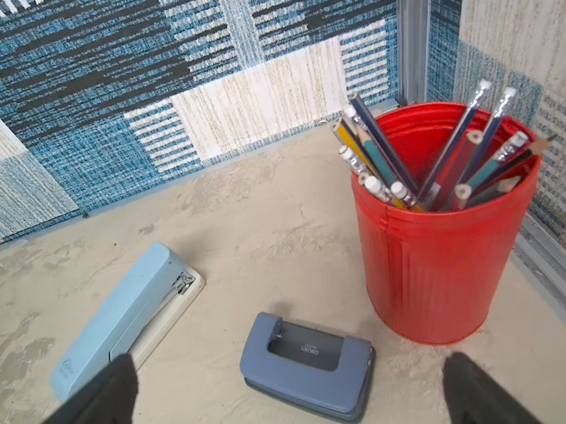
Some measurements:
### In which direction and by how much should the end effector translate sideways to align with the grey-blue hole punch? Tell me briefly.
Roughly 14 mm right.

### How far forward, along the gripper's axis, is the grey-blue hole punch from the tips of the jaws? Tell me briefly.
The grey-blue hole punch: 123 mm.

